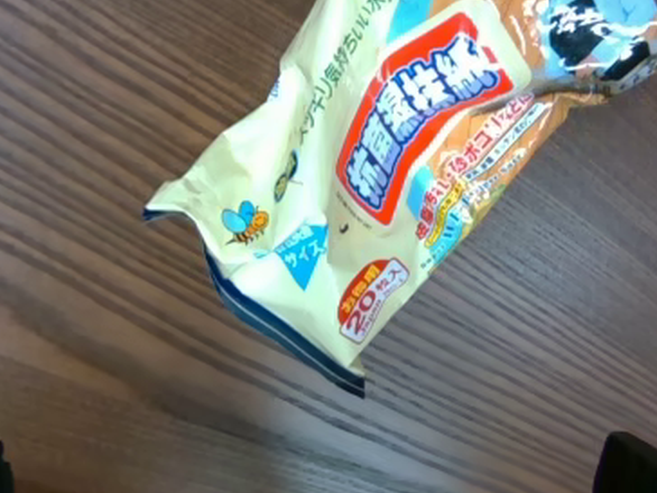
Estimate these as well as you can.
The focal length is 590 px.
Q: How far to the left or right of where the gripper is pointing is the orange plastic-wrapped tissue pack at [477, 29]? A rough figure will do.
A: My estimate is 62 mm to the right.
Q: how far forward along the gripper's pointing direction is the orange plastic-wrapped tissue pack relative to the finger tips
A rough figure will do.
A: Still 151 mm.
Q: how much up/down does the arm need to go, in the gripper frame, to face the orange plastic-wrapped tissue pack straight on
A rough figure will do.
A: Estimate: 54 mm up.
